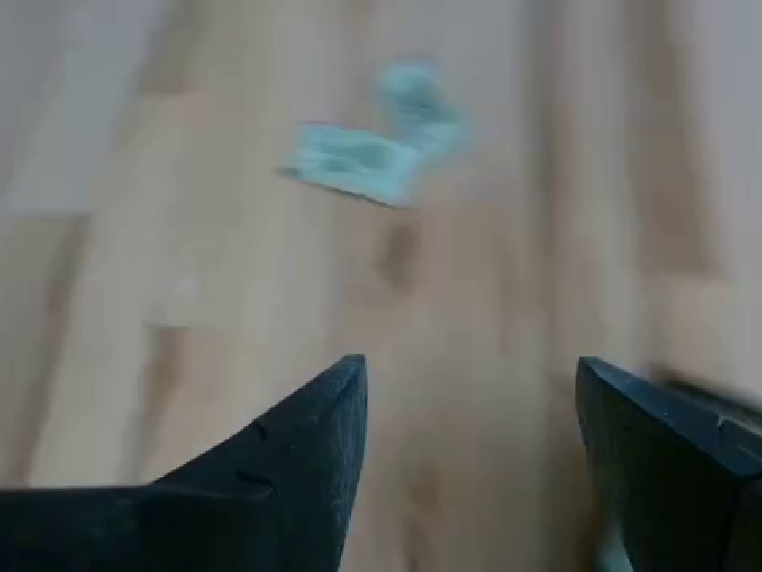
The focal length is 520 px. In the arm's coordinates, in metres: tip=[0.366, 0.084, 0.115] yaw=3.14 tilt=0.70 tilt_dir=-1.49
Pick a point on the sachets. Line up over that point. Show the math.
Sachets: pixel (365, 143)
Going straight down, the gripper lands at: (474, 423)
Error right in the image ≈ -0.051 m
Error up in the image ≈ 0.138 m
Image right, in the arm's axes = (cos(yaw), sin(yaw)) = (cos(3.14), sin(3.14)) = (-1.000, 0.002)
Image up, in the arm's axes = (-sin(yaw), cos(yaw)) = (-0.002, -1.000)
Move = error right × image right + error up × image up = -0.051 × (-1.000, 0.002) + 0.138 × (-0.002, -1.000) = (0.051, -0.138) m
Target = tip + move = (0.366, 0.084) + (0.051, -0.138) = (0.417, -0.054) m
Length of the move = √(0.051² + (-0.138)²) = 0.147 m
Lined up to begin with (within 0.02 m)? 0.147 ≥ 0.02, so no
